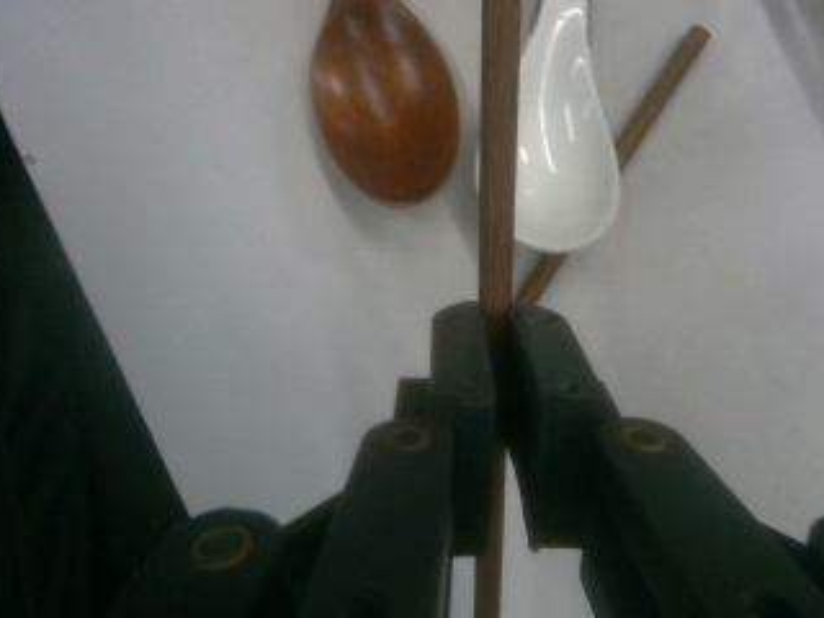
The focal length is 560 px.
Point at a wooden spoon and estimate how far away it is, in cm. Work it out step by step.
Pixel: (382, 81)
Edges: (315, 103), (457, 103)
Span in pixels = 457 - 315 = 142 px
Actual span ≈ 4.0 cm
Distance from the camera = focal length * actual span / span in pixels = 560 * 4.0 / 142 = 15.8 cm
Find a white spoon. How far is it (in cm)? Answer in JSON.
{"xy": [567, 171], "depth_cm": 16.3}
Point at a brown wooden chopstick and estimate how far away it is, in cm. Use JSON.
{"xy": [678, 65], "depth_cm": 18.0}
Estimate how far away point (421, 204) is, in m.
0.174
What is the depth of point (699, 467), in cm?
6.4
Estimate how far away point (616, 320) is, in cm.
17.8
